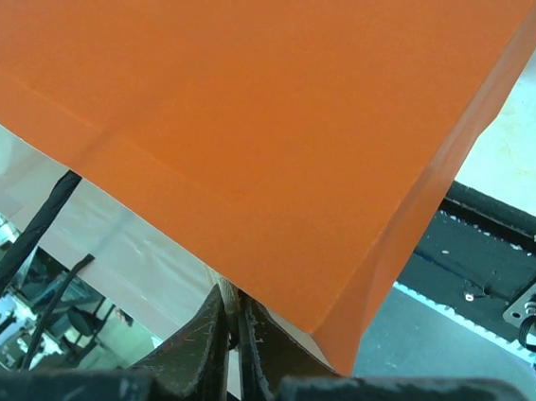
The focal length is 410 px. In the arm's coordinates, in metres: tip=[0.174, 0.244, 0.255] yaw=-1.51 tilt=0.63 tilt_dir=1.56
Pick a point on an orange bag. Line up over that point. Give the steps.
Orange bag: pixel (275, 122)
Where the gripper would land: (446, 53)
Offset right in the image ~ 0.004 m
Offset up in the image ~ 0.063 m, after correcting for the viewing angle (in raw pixels, the point is below the landing spot)
Image right, in the arm's axes = (cos(yaw), sin(yaw)) = (cos(-1.51), sin(-1.51)) = (0.061, -0.998)
Image up, in the arm's axes = (-sin(yaw), cos(yaw)) = (0.998, 0.061)
Move = offset right * image right + offset up * image up = 0.004 * (0.061, -0.998) + 0.063 * (0.998, 0.061) = (0.063, 0.000) m
New position = tip + move = (0.174, 0.244) + (0.063, 0.000) = (0.237, 0.244) m
Length of the move = sqrt(0.063**2 + 0.000**2) = 0.063 m
Lined up to begin with (within 0.02 m)? 0.063 >= 0.02, so no
